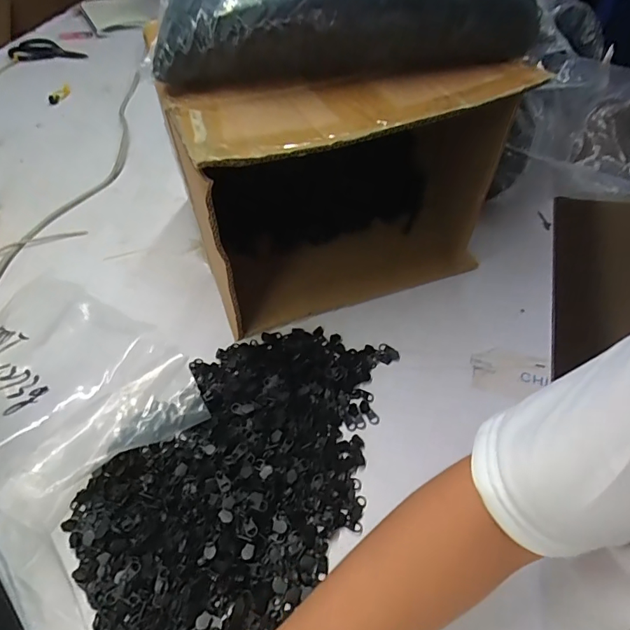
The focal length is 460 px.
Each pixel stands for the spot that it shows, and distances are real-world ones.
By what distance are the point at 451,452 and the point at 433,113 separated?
0.324 meters

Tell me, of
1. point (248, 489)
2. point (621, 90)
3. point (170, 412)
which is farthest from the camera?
point (621, 90)

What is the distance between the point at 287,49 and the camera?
1.374 feet

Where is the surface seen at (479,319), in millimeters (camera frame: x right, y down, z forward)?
(203, 6, 564)

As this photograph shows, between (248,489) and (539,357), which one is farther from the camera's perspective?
(539,357)

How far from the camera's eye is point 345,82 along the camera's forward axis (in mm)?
456

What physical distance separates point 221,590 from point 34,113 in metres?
0.912

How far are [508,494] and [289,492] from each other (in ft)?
0.699

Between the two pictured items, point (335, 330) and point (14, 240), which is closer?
point (335, 330)

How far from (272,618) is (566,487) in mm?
261

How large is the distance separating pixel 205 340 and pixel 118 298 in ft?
0.470

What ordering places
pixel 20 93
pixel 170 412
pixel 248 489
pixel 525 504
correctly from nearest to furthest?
pixel 525 504 < pixel 248 489 < pixel 170 412 < pixel 20 93

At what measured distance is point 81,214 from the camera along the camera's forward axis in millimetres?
686

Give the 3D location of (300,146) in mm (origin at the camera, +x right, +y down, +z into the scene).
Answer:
(-12, -140, 379)

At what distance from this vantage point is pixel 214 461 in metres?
0.434

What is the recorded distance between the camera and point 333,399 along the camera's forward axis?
0.488m

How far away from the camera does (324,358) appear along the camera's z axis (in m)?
0.521

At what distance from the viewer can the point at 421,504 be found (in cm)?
30.7

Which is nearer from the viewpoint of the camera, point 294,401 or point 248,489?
point 248,489

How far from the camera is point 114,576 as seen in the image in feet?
1.274

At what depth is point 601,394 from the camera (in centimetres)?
24.9

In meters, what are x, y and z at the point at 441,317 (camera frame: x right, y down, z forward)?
(0.156, 0.003, 0.562)

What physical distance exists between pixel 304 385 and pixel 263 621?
215mm
